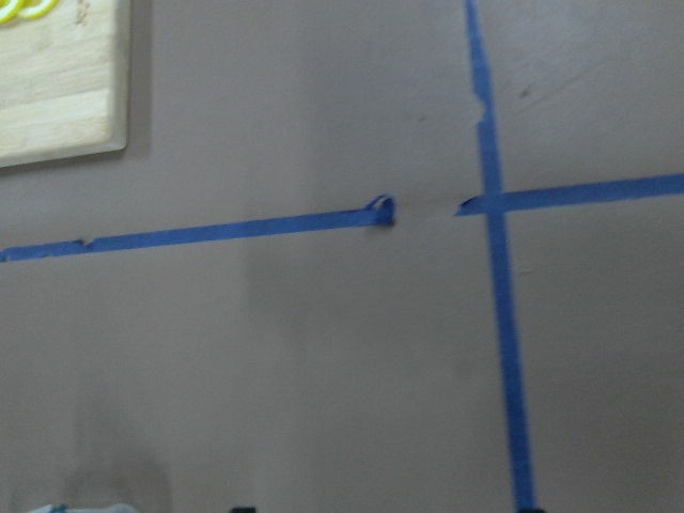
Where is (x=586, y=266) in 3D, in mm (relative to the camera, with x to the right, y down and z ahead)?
(123, 6, 249)

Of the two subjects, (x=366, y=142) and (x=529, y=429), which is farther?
(x=366, y=142)

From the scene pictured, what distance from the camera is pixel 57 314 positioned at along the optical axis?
0.339 metres

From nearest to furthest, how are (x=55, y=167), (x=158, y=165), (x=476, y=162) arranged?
(x=476, y=162), (x=158, y=165), (x=55, y=167)

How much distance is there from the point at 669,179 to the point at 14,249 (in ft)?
1.362

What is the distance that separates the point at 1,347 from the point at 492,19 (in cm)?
38.8

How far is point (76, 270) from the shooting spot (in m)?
0.338

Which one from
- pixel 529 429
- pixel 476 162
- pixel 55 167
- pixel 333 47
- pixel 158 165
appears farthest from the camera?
pixel 55 167

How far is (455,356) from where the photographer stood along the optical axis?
0.263 m

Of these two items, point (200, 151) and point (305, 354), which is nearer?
point (305, 354)

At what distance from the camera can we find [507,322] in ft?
0.843

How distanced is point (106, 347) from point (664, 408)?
1.055ft

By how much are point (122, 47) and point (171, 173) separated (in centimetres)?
10.1

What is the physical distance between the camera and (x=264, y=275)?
11.75 inches

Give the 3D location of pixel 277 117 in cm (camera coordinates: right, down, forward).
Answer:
(-4.1, -8.6, 30.7)

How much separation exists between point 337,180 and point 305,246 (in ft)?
0.143

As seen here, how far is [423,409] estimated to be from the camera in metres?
0.265

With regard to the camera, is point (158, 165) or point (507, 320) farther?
point (158, 165)

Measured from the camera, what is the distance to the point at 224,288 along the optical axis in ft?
1.001

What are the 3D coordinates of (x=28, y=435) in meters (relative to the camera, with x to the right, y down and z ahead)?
(-0.215, 0.123, 0.335)

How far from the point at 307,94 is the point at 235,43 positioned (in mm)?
64

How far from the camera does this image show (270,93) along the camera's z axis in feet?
1.015

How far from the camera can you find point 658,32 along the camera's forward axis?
251 mm
